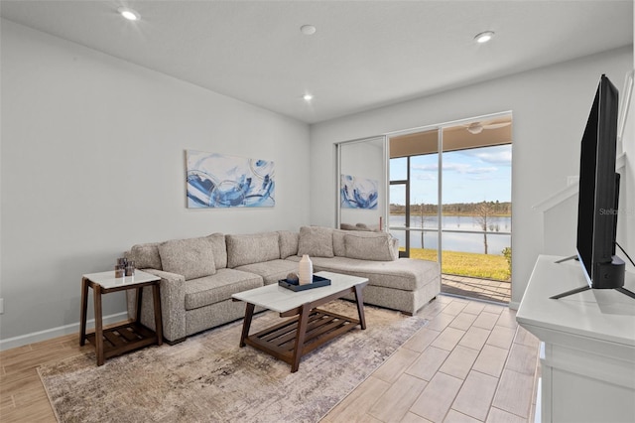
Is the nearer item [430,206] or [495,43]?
[495,43]

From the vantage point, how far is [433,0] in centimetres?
221

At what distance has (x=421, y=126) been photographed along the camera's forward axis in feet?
13.8

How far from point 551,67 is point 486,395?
333cm

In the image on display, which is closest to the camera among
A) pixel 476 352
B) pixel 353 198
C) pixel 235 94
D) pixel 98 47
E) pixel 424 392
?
pixel 424 392

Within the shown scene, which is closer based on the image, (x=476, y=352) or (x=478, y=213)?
(x=476, y=352)

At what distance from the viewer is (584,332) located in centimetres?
69

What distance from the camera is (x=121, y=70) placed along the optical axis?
3.11 meters

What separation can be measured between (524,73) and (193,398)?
4.37 metres

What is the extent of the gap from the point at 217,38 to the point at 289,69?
839 mm

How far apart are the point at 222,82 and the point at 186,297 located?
8.24 ft

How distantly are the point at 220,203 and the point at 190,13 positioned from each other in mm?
2215

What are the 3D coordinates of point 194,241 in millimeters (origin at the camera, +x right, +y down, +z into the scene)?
(-1342, 331, 3320)

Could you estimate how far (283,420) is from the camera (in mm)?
1675

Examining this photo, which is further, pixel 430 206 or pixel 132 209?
pixel 430 206

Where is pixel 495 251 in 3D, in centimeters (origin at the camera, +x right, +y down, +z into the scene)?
(286, 64, 486)

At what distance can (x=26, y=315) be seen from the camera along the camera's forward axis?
2592 millimetres

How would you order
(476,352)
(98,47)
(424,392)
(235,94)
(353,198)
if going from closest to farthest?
(424,392), (476,352), (98,47), (235,94), (353,198)

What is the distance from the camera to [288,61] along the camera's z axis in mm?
3131

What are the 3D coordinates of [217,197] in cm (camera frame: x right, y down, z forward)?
(-131, -19, 398)

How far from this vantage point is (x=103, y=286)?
7.55 ft

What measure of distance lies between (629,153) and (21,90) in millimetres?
4273

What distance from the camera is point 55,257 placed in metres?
2.72
